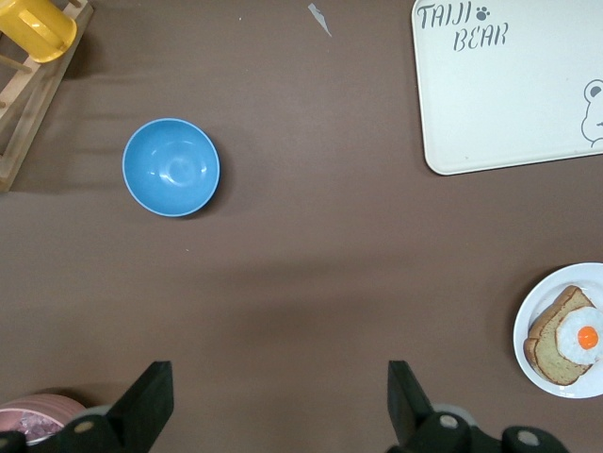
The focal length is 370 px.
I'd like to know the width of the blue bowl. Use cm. Around 13.9cm.
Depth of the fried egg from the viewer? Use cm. Around 54.5cm.
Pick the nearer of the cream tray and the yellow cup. The yellow cup.
